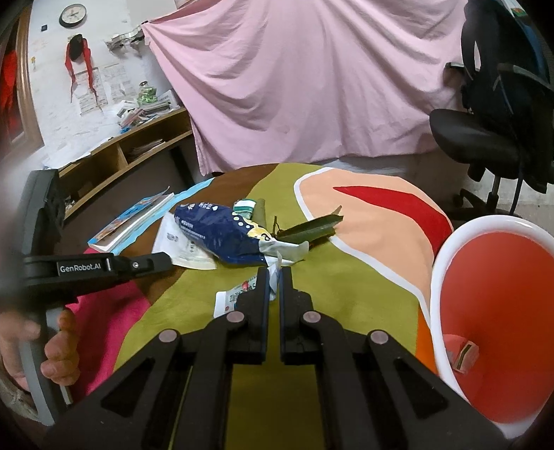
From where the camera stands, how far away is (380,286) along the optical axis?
0.435ft

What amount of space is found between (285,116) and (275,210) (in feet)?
2.77

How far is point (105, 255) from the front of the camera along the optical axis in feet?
0.41

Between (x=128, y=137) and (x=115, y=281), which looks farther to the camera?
(x=128, y=137)

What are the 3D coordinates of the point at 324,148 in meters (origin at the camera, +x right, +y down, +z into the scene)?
(0.231, -0.369, 0.985)

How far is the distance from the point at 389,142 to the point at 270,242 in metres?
0.92

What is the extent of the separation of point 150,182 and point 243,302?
1.40 m

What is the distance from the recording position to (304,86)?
81.2 centimetres

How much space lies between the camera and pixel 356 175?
0.28 m

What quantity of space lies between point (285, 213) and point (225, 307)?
122mm

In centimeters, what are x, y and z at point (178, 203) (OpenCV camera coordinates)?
(-17.3, -3.7, 35.1)

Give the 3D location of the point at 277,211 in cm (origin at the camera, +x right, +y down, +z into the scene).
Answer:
(0.0, -1.5, 23.9)

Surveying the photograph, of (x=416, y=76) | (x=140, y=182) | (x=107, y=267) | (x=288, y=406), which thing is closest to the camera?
(x=288, y=406)

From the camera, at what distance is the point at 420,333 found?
0.10m

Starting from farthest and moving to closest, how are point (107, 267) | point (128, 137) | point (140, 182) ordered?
point (140, 182), point (128, 137), point (107, 267)

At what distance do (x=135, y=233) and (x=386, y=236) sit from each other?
1.237 ft

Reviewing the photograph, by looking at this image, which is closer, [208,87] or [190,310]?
[190,310]

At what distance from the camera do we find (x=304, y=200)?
23.7 cm

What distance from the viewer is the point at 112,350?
0.420 ft

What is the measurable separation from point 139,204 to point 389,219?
515mm

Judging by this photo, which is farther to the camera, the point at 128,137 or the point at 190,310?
the point at 128,137

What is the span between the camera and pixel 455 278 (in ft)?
0.56

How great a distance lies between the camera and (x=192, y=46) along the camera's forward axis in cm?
76.0
